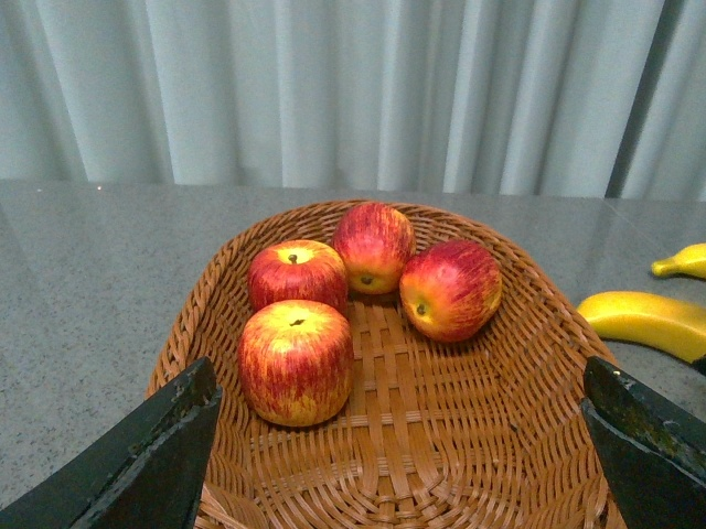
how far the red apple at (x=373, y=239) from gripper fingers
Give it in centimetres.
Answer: 24.3
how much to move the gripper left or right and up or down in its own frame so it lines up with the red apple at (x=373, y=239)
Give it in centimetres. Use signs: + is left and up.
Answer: [-0.7, -8.0]
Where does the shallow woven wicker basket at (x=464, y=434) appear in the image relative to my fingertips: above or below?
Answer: below
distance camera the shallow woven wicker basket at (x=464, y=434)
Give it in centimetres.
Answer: 25.6
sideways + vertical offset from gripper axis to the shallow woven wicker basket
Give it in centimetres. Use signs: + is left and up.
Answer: [-5.7, -14.1]
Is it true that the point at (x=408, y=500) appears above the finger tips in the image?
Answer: no
